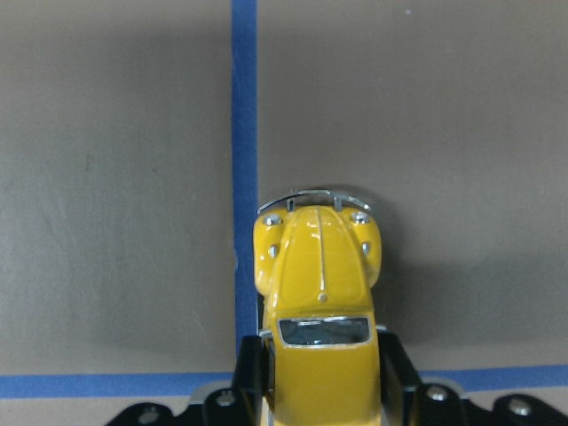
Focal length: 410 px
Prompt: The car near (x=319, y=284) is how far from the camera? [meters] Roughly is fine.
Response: Around 0.14 m.

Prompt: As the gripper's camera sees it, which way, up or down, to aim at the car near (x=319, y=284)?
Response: Up.

